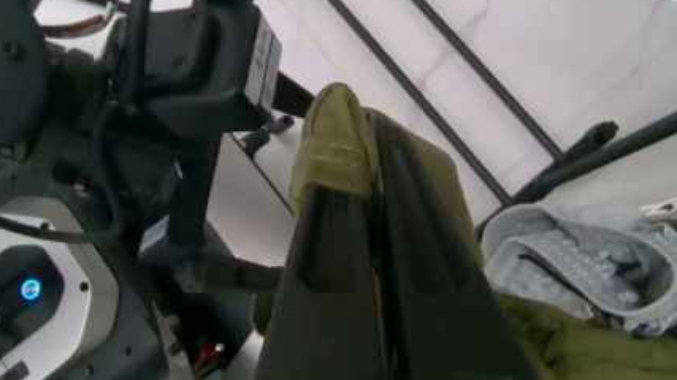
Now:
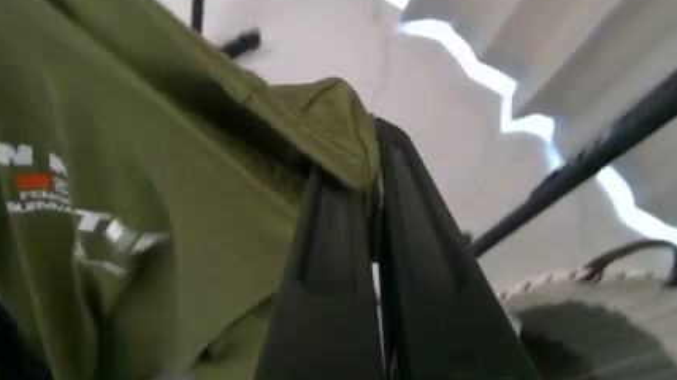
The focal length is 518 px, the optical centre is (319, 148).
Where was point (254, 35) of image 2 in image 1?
out of view
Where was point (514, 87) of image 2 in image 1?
out of view
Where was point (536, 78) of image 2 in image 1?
out of view
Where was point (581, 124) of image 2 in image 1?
out of view
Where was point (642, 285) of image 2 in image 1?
out of view
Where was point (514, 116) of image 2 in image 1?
out of view
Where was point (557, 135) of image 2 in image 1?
out of view
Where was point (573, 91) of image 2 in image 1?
out of view
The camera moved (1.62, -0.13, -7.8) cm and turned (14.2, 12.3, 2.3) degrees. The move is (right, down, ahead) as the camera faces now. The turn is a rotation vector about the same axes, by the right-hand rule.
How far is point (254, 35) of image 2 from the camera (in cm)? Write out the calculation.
Match in image 1: out of view, so can't triangulate
Depth ≈ 131.5 cm
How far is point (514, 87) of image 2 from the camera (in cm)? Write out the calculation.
Match in image 1: out of view, so can't triangulate
Depth ≈ 141.7 cm
